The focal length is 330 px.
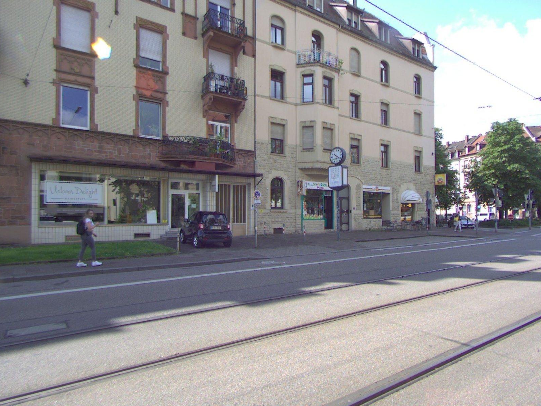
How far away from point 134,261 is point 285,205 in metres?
13.3

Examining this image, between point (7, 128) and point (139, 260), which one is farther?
point (7, 128)

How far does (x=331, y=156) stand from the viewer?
19285 mm

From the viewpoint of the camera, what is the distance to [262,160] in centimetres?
2130

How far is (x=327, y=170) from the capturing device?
1941 centimetres

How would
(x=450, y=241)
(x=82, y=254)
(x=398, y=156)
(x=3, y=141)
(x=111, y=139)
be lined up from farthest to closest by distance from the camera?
(x=398, y=156) → (x=450, y=241) → (x=111, y=139) → (x=3, y=141) → (x=82, y=254)

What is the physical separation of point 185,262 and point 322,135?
50.3 feet

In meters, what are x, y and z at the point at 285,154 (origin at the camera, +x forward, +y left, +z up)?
(22.34, -0.98, 3.14)

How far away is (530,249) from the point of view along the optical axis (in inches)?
546

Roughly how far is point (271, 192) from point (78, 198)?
1403 centimetres

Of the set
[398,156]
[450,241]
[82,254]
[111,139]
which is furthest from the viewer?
[398,156]

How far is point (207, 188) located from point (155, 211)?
4019mm

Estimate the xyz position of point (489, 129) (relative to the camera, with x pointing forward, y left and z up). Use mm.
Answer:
(44195, -28376, 9209)

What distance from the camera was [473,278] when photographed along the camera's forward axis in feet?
25.1

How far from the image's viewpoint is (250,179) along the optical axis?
67.8ft

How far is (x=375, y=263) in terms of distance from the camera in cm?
1020

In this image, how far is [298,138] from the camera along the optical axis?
74.7 feet

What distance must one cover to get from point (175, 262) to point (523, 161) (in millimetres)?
49289

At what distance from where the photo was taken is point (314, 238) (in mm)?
18505

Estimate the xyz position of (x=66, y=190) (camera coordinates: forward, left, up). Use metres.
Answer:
(14.78, 9.26, 0.53)

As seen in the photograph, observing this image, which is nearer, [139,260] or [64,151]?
[139,260]

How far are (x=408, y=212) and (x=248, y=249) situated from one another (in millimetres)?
22545
